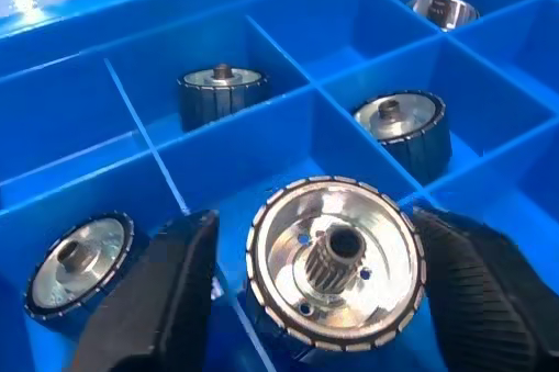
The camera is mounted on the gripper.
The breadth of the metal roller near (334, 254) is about 3.9 centimetres.
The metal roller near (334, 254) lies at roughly 8.8 centimetres from the camera.
